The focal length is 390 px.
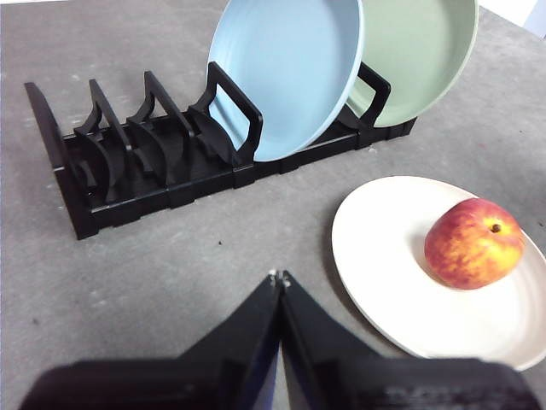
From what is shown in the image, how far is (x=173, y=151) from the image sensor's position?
395mm

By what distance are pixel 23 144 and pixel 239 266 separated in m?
0.261

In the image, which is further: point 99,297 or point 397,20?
point 397,20

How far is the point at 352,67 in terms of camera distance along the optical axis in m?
0.319

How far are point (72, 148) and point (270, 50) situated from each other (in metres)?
0.225

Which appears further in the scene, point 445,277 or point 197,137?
point 197,137

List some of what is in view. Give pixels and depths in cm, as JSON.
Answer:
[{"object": "blue plate", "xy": [285, 73], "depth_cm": 40.1}, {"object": "pale green plate", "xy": [419, 51], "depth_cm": 44.6}, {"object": "black plate rack", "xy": [127, 162], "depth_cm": 31.6}, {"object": "cream yellow plate", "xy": [401, 255], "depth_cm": 36.4}]

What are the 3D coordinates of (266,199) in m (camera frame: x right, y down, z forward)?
(-0.013, -0.006, 0.395)

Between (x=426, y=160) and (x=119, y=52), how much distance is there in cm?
44.0

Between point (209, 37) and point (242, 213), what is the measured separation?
371 mm

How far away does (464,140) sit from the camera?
1.712ft

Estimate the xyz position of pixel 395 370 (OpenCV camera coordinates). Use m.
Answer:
(0.016, 0.023, 0.055)

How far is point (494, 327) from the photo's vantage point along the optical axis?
32.3 centimetres

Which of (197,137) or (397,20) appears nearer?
(197,137)

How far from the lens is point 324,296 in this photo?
0.328 m

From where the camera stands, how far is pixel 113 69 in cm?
51.5

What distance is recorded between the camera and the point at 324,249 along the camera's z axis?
14.25 inches

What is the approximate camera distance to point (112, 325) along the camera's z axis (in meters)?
0.285
